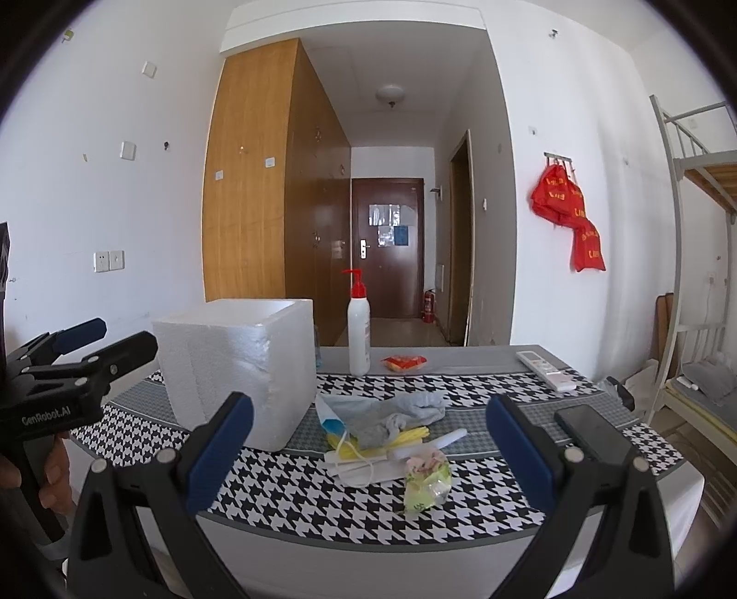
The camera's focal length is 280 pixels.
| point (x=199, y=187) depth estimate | 142.0 cm |
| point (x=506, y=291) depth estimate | 146.7 cm |
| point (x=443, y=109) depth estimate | 236.1 cm |
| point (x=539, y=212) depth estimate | 121.6 cm |
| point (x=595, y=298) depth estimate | 130.8 cm |
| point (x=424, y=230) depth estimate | 383.9 cm |
